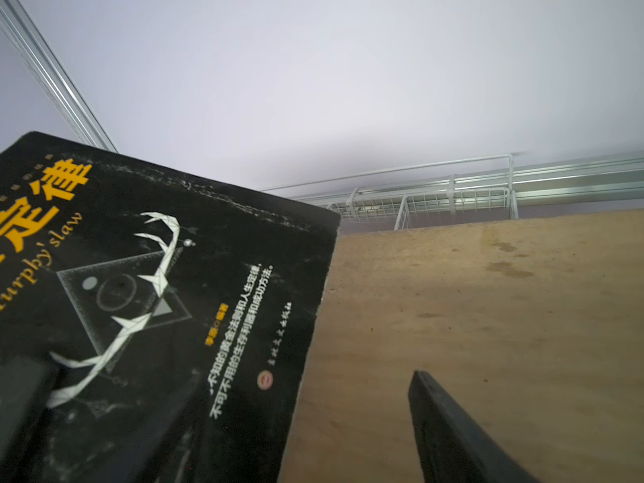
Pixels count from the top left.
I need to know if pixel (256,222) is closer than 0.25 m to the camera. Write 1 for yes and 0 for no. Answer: 1
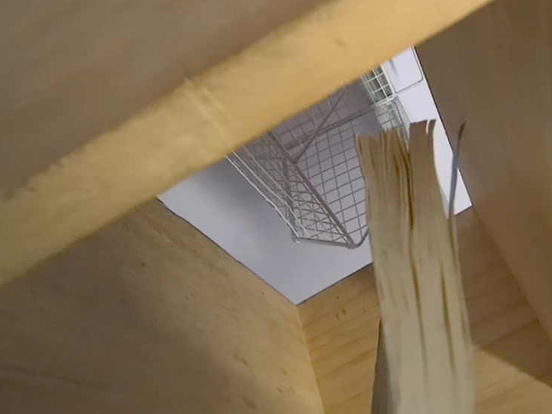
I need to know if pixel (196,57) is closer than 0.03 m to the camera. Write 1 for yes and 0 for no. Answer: 0
